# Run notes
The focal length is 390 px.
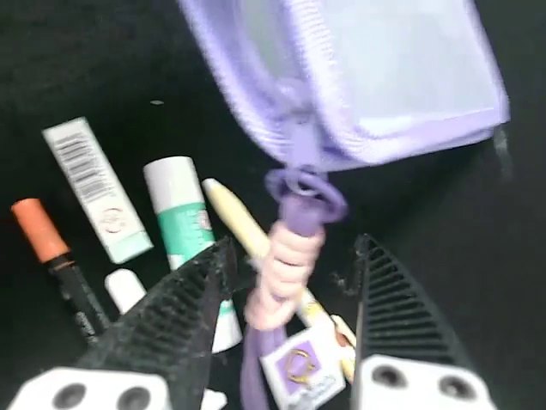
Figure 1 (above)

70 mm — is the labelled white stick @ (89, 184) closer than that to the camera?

no

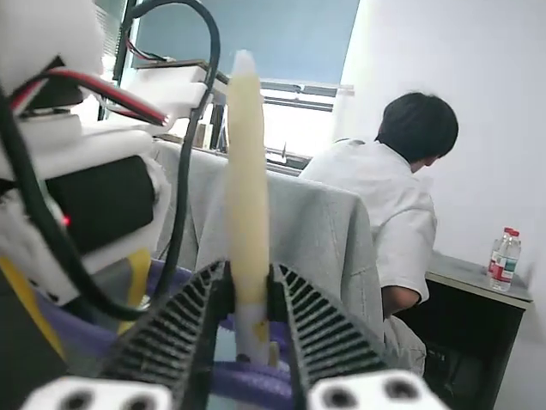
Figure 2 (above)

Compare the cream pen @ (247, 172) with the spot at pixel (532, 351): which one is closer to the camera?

cream pen @ (247, 172)

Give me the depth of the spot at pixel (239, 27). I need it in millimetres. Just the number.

2325

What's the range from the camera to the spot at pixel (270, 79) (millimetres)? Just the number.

2247

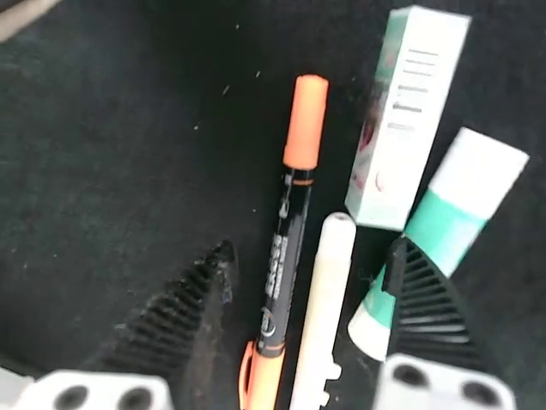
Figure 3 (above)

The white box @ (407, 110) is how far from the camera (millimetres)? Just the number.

101

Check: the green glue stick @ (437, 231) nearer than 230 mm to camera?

yes

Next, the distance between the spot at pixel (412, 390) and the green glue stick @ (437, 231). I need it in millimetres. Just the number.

60

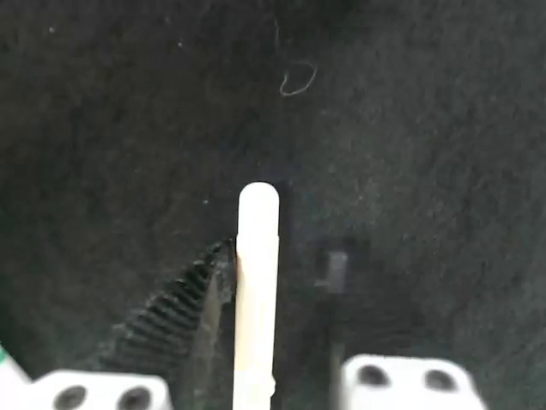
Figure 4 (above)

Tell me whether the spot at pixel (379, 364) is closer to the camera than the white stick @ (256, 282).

yes

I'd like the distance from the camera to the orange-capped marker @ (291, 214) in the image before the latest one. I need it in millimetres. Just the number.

122

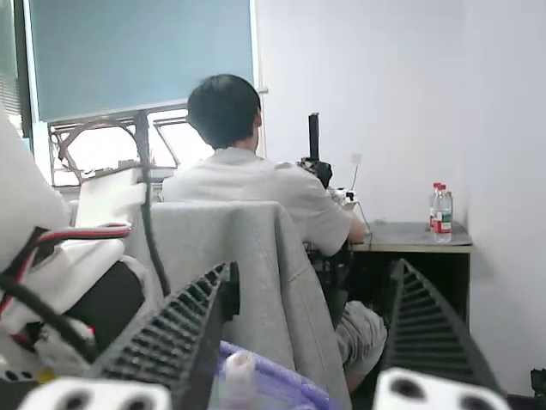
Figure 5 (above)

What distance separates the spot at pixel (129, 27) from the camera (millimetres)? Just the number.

2307

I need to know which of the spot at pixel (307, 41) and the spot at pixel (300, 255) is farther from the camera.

spot at pixel (307, 41)

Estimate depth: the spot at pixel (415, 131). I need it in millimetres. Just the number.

1774

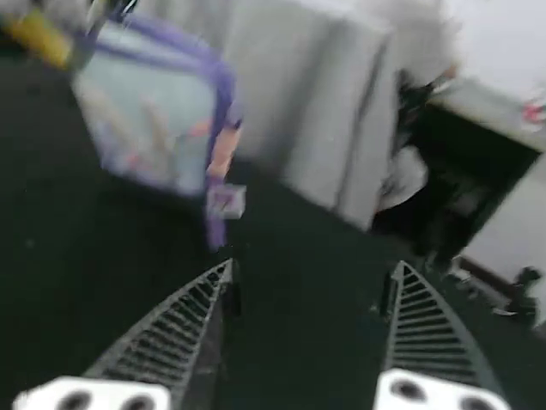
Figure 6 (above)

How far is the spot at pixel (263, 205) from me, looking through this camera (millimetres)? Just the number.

453

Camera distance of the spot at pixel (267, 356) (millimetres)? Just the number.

320

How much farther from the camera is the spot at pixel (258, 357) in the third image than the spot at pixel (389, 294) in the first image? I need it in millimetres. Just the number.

42

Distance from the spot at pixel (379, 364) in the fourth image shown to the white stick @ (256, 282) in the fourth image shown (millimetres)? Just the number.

55

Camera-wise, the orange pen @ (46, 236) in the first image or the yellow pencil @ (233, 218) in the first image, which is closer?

orange pen

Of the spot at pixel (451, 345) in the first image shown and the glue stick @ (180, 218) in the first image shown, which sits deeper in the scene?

glue stick @ (180, 218) in the first image shown

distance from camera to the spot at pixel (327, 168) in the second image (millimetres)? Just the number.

983

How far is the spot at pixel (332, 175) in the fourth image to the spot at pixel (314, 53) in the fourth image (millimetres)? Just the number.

37

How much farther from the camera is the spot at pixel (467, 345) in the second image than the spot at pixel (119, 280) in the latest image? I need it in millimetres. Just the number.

1230

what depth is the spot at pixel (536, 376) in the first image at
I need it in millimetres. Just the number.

213

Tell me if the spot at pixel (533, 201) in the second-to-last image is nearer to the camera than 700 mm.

no

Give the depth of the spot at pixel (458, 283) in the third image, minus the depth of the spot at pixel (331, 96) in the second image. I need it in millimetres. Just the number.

-1918

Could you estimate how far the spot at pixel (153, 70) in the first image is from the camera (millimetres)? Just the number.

182

